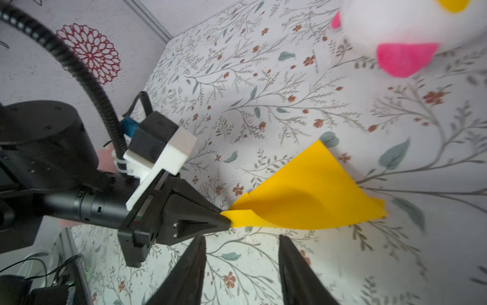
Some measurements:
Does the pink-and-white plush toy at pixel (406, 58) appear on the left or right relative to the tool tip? Right!
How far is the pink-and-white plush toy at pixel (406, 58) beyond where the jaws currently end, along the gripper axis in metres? About 0.090 meters along the axis.
